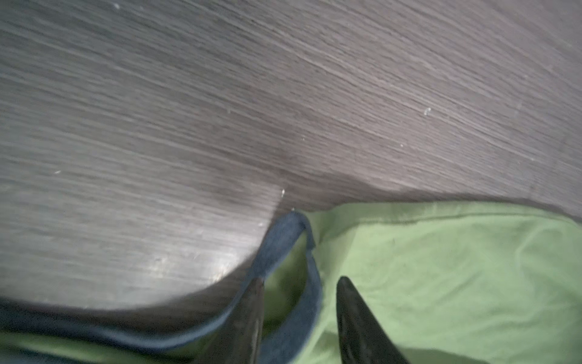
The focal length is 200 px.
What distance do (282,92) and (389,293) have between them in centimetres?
15.4

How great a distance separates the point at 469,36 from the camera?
0.136 m

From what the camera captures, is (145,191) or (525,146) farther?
(525,146)

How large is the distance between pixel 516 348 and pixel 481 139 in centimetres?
20.8

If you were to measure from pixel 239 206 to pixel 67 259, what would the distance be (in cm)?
9.5

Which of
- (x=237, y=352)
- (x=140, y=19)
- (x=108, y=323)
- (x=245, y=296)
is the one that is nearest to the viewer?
(x=237, y=352)

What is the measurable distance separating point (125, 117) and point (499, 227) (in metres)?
0.272

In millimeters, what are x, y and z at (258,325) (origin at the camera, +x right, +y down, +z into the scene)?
(-15, 59, 86)

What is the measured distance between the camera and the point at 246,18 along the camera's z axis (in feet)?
0.359

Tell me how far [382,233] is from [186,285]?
131mm

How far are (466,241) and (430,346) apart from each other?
0.299 ft

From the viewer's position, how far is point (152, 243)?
0.390 ft

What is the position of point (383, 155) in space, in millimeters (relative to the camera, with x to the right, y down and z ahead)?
(60, -13, 138)

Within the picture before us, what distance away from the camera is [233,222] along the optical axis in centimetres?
12.7

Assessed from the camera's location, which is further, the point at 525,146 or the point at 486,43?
the point at 525,146

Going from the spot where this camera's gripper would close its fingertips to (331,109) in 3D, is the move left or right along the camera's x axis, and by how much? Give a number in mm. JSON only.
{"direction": "right", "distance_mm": 24}

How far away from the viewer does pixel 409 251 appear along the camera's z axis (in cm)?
15.0

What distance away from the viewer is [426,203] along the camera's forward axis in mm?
148

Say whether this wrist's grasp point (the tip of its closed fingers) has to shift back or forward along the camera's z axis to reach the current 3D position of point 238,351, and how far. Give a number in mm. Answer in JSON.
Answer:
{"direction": "back", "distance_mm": 35}

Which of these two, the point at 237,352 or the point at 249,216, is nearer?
the point at 237,352

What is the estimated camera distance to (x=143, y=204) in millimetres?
114

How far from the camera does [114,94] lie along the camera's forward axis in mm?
103

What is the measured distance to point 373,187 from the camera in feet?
0.461

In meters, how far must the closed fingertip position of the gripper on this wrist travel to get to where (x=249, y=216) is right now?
0.052

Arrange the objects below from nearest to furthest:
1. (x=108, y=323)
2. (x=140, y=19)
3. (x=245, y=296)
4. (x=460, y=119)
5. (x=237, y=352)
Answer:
(x=237, y=352)
(x=245, y=296)
(x=140, y=19)
(x=108, y=323)
(x=460, y=119)

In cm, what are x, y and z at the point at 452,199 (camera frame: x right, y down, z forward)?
(12.0, 1.7, 15.5)

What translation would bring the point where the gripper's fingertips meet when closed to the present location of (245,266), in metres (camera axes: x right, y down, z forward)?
(-0.031, 0.004, 0.039)
